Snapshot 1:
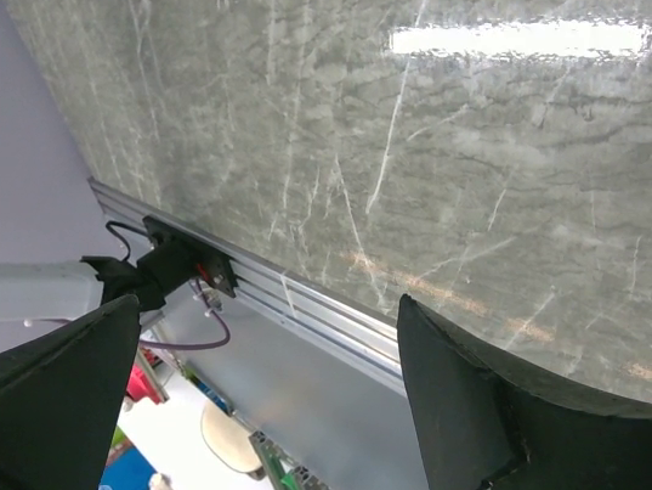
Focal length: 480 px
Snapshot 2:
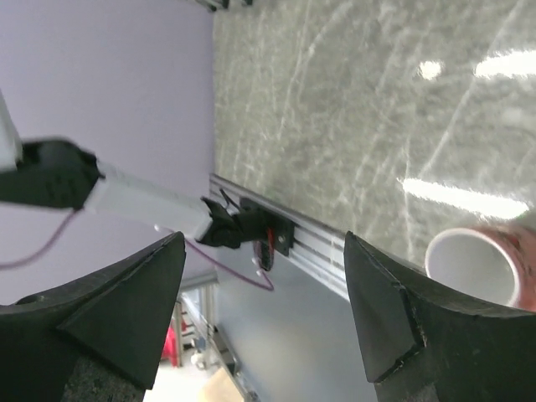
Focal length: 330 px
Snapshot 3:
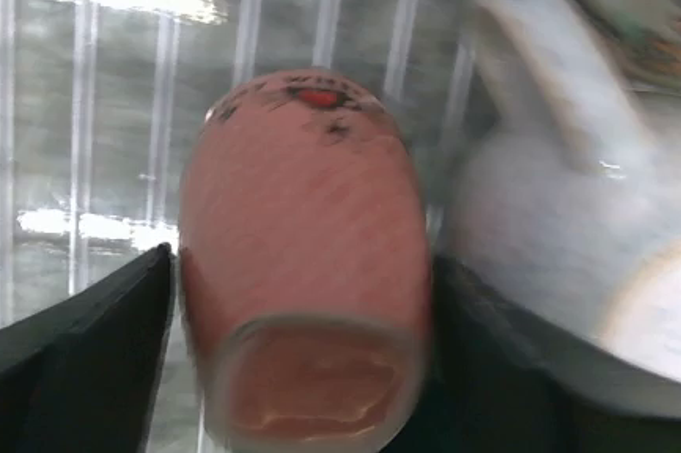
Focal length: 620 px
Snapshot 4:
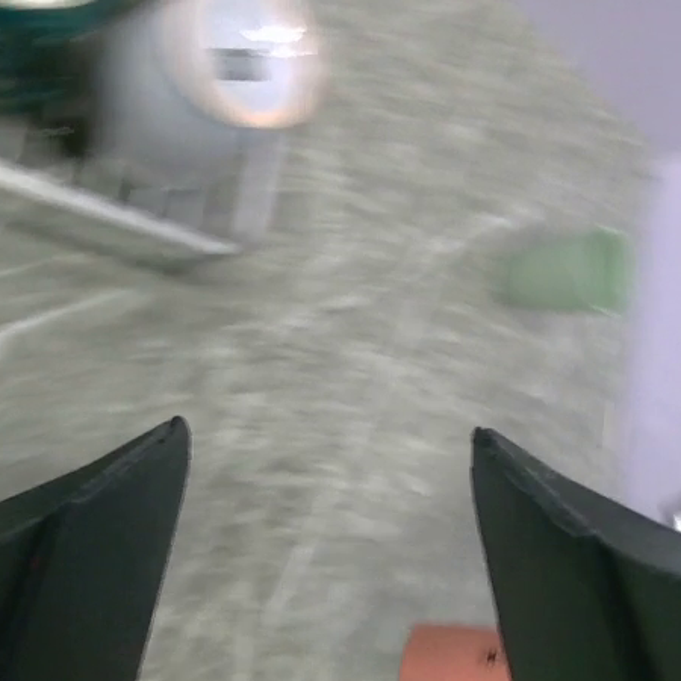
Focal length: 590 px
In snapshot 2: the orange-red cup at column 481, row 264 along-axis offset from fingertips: 3.8 cm
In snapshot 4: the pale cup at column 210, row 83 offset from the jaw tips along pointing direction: 16.3 cm
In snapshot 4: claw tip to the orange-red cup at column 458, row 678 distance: 24.9 cm
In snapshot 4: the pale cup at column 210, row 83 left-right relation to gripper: Left
